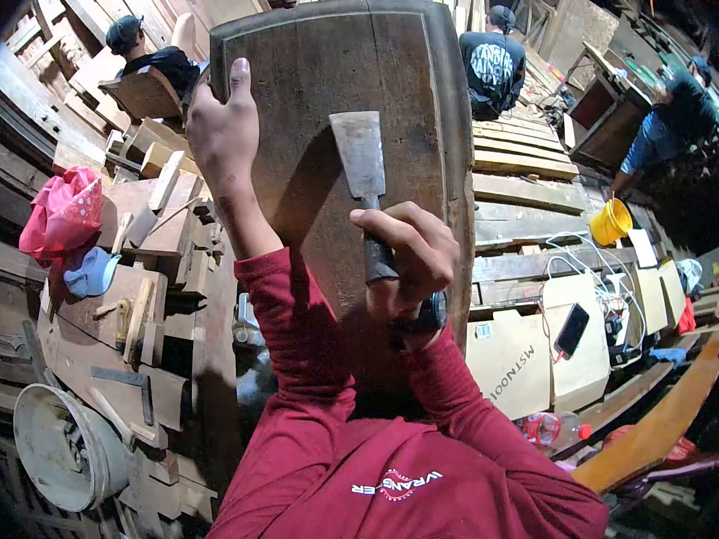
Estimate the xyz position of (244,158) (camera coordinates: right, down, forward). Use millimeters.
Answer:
(-98, -94, 206)

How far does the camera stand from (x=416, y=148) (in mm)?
255

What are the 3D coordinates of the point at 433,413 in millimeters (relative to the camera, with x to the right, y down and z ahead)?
(101, 196, 328)

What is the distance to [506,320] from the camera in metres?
0.584

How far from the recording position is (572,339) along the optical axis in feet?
1.947

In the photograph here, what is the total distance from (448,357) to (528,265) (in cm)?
73.8

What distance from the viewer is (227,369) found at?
0.818 metres

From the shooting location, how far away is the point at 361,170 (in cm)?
21.4

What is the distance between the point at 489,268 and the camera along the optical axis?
0.815 meters

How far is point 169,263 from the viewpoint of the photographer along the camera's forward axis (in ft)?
2.021

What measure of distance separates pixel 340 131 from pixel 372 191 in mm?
69

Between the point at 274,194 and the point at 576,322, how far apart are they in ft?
2.715

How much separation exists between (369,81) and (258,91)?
4.30 inches

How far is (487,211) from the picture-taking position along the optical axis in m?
1.475

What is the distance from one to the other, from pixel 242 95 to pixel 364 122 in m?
0.117

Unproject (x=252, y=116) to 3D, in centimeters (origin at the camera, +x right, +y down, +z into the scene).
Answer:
(-9.5, -13.5, 20.3)

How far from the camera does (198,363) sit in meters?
0.667

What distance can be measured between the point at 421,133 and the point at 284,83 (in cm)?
14.6
